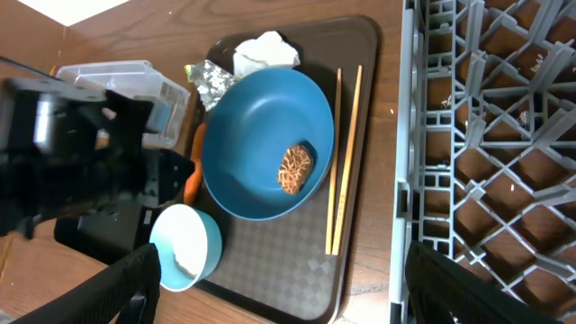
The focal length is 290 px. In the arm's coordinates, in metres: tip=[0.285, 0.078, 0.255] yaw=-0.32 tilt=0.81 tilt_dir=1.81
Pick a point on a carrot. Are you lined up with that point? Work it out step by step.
Carrot: pixel (193, 192)
Where the gripper would land, going straight down: (403, 243)
Offset right in the picture ≈ -0.311 m
Offset up in the picture ≈ 0.072 m
Picture right, in the arm's axes = (cos(yaw), sin(yaw)) = (cos(-0.32), sin(-0.32)) = (0.949, -0.315)
Picture up, in the arm's axes = (-sin(yaw), cos(yaw)) = (0.315, 0.949)
Move = offset right × picture right + offset up × picture up = -0.311 × (0.949, -0.315) + 0.072 × (0.315, 0.949) = (-0.272, 0.166) m
Goal = tip + move = (0.285, 0.078) + (-0.272, 0.166) = (0.013, 0.244) m
Distance to move = √((-0.272)² + 0.166²) = 0.319 m
Lined up (within 0.02 m)? 0.319 ≥ 0.02, so no
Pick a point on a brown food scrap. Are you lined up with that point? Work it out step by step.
Brown food scrap: pixel (297, 165)
Where the gripper would land, going straight down: (403, 243)
Offset right in the picture ≈ -0.117 m
Offset up in the picture ≈ 0.094 m
Picture right, in the arm's axes = (cos(yaw), sin(yaw)) = (cos(-0.32), sin(-0.32)) = (0.949, -0.315)
Picture up, in the arm's axes = (-sin(yaw), cos(yaw)) = (0.315, 0.949)
Move = offset right × picture right + offset up × picture up = -0.117 × (0.949, -0.315) + 0.094 × (0.315, 0.949) = (-0.081, 0.126) m
Goal = tip + move = (0.285, 0.078) + (-0.081, 0.126) = (0.204, 0.204) m
Distance to move = √((-0.081)² + 0.126²) = 0.150 m
Lined up (within 0.02 m)? 0.150 ≥ 0.02, so no
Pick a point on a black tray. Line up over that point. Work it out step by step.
Black tray: pixel (276, 277)
Where the gripper would land, going straight down: (403, 243)
Offset right in the picture ≈ -0.160 m
Offset up in the picture ≈ -0.048 m
Picture right, in the arm's axes = (cos(yaw), sin(yaw)) = (cos(-0.32), sin(-0.32)) = (0.949, -0.315)
Picture up, in the arm's axes = (-sin(yaw), cos(yaw)) = (0.315, 0.949)
Move = offset right × picture right + offset up × picture up = -0.160 × (0.949, -0.315) + (-0.048) × (0.315, 0.949) = (-0.167, 0.005) m
Goal = tip + move = (0.285, 0.078) + (-0.167, 0.005) = (0.118, 0.083) m
Distance to move = √((-0.167)² + 0.005²) = 0.167 m
Already lined up (within 0.02 m)? 0.167 ≥ 0.02, so no
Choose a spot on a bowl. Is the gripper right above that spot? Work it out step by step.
Bowl: pixel (273, 113)
Where the gripper would land, going straight down: (403, 243)
Offset right in the picture ≈ -0.165 m
Offset up in the picture ≈ 0.180 m
Picture right, in the arm's axes = (cos(yaw), sin(yaw)) = (cos(-0.32), sin(-0.32)) = (0.949, -0.315)
Picture up, in the arm's axes = (-sin(yaw), cos(yaw)) = (0.315, 0.949)
Move = offset right × picture right + offset up × picture up = -0.165 × (0.949, -0.315) + 0.180 × (0.315, 0.949) = (-0.100, 0.223) m
Goal = tip + move = (0.285, 0.078) + (-0.100, 0.223) = (0.185, 0.301) m
Distance to move = √((-0.100)² + 0.223²) = 0.244 m
Lined up (within 0.02 m)? 0.244 ≥ 0.02, so no
